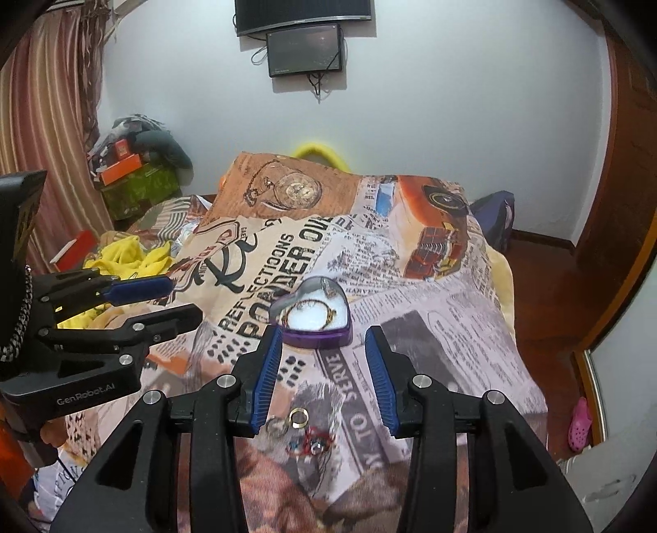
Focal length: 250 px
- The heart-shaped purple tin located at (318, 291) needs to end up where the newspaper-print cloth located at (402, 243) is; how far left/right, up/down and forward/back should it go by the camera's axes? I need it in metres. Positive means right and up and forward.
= +0.164, +0.082, +0.127
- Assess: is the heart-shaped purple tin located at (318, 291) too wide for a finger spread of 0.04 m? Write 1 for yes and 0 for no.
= 1
